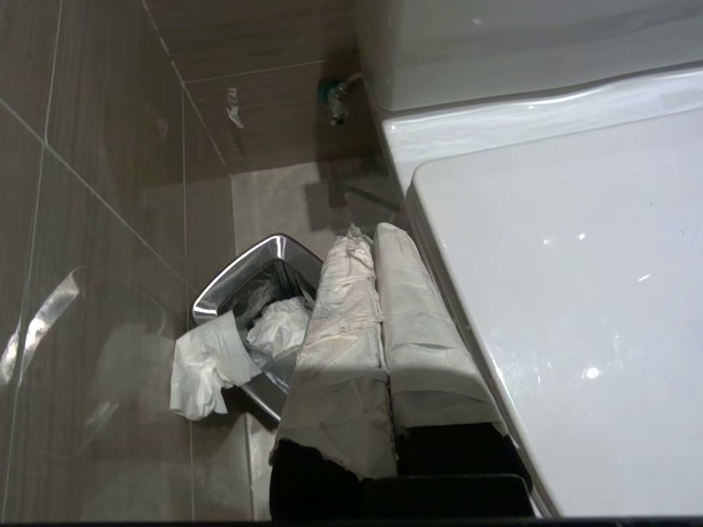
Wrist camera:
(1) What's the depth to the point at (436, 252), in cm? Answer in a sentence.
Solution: From the viewpoint of this photo, the point at (436, 252) is 44.9 centimeters away.
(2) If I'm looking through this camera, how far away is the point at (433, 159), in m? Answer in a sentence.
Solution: From the lens, the point at (433, 159) is about 0.516 meters away.
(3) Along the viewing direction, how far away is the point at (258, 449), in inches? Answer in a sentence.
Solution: Relative to the camera, the point at (258, 449) sits at a depth of 32.4 inches.
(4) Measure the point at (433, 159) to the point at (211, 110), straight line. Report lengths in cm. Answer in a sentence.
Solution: As the crow flies, the point at (433, 159) to the point at (211, 110) is 51.1 centimeters.
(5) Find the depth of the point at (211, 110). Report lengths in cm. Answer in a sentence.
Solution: The estimated depth of the point at (211, 110) from the camera is 85.4 centimeters.
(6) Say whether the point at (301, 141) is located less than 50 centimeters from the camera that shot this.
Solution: no
